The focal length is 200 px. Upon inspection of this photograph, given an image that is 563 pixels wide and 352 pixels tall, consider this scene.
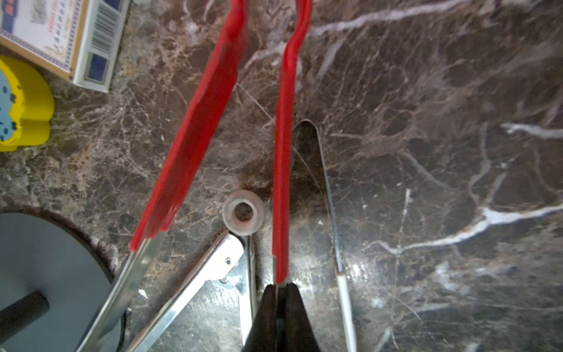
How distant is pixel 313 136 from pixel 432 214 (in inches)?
3.23

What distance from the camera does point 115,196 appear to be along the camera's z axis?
137 mm

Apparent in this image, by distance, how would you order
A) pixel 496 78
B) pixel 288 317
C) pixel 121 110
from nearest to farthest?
pixel 288 317 < pixel 496 78 < pixel 121 110

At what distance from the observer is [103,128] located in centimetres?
12.8

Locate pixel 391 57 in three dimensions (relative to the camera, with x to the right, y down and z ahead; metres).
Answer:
(0.059, -0.060, 0.103)

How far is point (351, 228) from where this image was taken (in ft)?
0.402

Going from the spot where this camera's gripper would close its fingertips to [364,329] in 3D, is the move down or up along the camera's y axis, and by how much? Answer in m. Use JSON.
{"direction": "down", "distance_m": 0.044}

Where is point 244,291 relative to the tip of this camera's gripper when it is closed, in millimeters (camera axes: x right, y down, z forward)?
(-24, 21, 41)

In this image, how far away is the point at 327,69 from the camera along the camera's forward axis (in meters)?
0.107

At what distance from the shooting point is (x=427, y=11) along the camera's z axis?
0.098 m

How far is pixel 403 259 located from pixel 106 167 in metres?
0.202

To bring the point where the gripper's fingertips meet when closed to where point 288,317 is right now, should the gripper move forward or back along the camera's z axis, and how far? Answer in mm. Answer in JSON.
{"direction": "back", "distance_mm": 24}

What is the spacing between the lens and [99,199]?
138mm

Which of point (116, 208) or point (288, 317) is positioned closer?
point (288, 317)

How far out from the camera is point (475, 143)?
4.21 inches

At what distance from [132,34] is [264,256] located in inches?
5.85

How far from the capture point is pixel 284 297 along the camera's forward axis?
8.5cm

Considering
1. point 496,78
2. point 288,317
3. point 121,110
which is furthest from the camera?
point 121,110

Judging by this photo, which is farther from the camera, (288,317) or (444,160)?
(444,160)

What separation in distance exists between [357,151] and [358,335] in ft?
0.386

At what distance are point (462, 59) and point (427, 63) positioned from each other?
17 millimetres

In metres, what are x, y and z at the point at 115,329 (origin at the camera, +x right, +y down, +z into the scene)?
(-0.128, 0.109, 0.154)

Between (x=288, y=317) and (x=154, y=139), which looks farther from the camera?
(x=154, y=139)

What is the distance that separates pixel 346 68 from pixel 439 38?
47 millimetres

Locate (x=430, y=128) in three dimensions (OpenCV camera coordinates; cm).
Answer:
(8.3, -2.7, 10.8)

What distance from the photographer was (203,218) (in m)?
0.132

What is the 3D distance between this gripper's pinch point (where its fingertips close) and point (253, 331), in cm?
3.1
